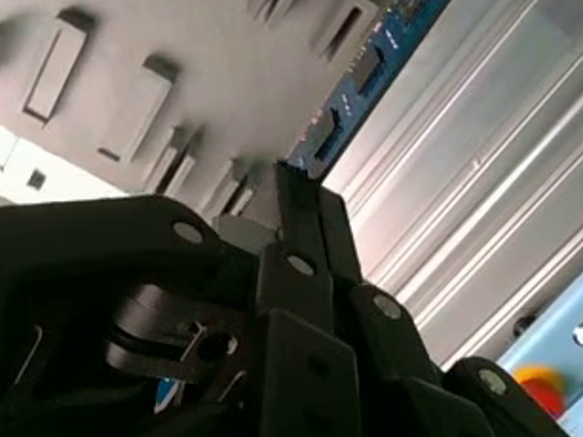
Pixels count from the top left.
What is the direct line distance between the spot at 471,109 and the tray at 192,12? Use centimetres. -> 15.3 cm
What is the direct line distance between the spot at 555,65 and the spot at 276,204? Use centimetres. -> 29.1 cm
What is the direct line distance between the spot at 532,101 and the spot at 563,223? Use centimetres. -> 7.7 cm
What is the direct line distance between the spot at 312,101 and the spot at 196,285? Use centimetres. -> 29.2 cm
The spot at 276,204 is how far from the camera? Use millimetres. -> 150 mm
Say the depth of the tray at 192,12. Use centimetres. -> 37.3 cm
